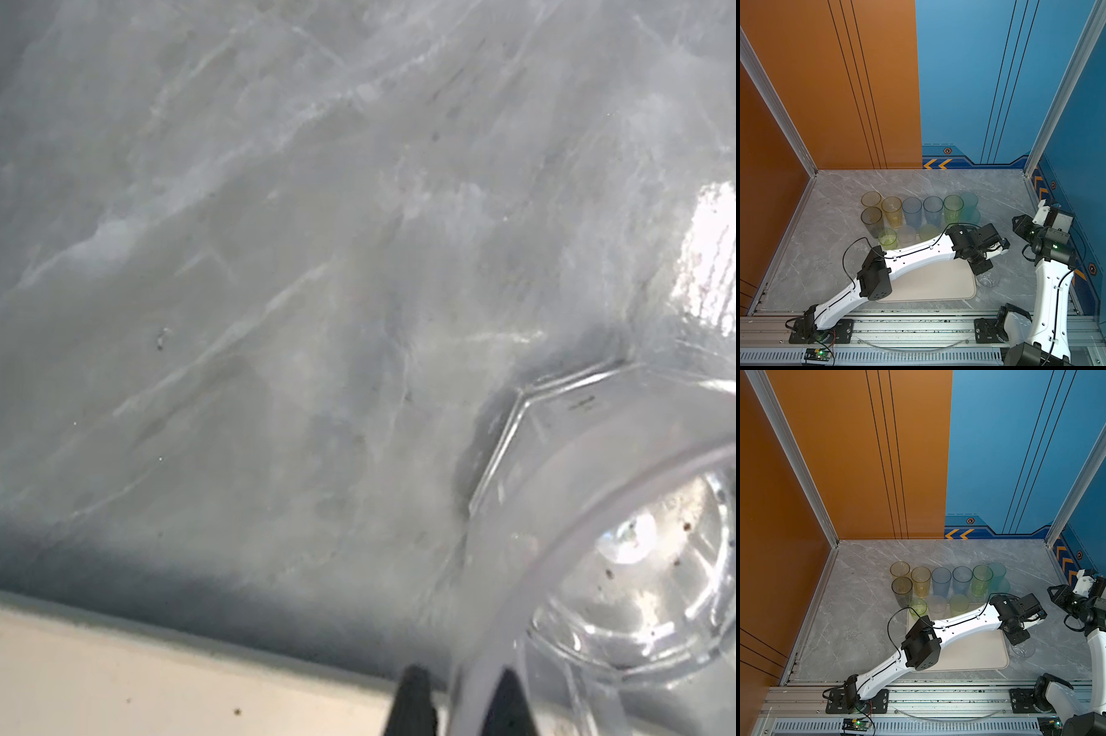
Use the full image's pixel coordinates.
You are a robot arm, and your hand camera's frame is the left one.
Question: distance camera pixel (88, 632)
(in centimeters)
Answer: 16.8

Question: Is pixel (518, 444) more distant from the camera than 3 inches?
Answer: yep

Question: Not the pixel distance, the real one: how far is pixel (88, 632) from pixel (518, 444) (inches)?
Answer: 3.6

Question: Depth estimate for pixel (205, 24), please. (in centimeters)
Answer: 16.5

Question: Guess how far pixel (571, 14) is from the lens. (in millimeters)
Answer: 162

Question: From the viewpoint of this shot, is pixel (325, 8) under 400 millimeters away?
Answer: yep

